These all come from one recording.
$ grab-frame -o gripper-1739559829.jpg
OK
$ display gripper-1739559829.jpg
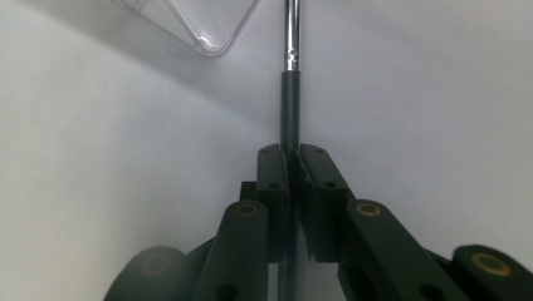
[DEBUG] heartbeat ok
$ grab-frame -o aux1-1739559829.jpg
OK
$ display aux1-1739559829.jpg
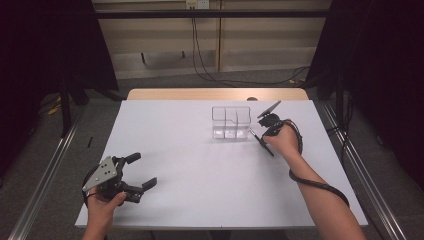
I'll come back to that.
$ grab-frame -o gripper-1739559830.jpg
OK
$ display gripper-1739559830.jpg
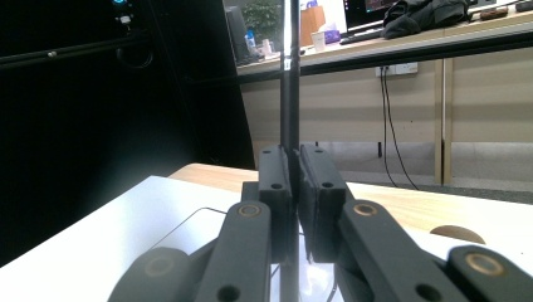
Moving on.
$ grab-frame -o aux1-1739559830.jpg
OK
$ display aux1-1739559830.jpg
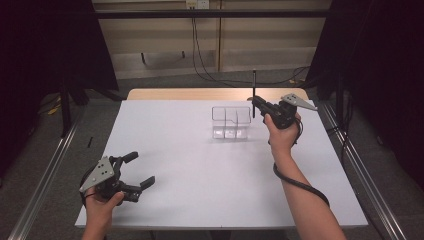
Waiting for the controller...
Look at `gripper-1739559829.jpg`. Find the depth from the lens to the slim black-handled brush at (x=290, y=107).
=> ~11.0 cm
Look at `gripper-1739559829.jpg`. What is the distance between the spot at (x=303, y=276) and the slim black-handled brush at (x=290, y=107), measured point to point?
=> ~6.4 cm
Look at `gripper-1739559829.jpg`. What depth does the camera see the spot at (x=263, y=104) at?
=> ~11.2 cm
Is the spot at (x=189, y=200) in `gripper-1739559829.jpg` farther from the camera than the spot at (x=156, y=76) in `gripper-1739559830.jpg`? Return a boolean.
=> False
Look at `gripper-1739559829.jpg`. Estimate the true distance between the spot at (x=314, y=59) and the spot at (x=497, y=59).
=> ~7.2 cm
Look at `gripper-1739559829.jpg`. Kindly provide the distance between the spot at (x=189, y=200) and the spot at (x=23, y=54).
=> ~9.6 cm
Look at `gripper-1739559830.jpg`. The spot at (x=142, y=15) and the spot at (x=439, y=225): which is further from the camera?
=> The spot at (x=142, y=15)
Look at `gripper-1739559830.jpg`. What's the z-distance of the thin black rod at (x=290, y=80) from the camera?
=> ~10.3 cm
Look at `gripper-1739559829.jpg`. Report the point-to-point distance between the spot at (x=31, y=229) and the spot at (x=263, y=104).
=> ~11.4 cm
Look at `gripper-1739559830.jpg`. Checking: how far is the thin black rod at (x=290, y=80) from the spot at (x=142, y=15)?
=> ~144.2 cm
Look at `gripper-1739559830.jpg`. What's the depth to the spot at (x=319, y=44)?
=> ~146.5 cm
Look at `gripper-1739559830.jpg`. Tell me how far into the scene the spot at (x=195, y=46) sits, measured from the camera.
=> ~130.3 cm
